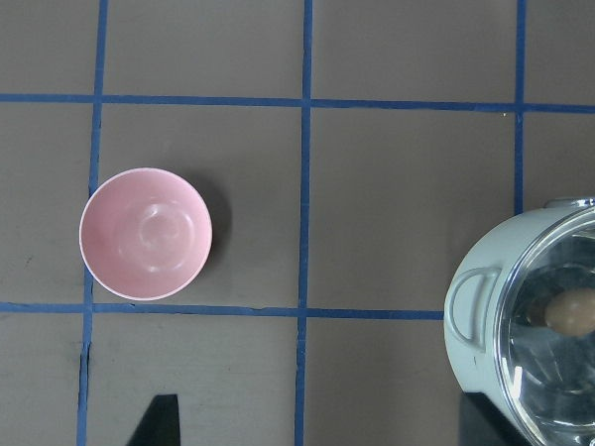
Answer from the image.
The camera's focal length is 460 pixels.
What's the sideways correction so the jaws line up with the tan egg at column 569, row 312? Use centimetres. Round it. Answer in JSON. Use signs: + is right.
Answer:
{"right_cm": 27}
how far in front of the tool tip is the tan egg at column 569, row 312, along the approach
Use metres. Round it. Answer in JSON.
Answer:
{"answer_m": 0.28}
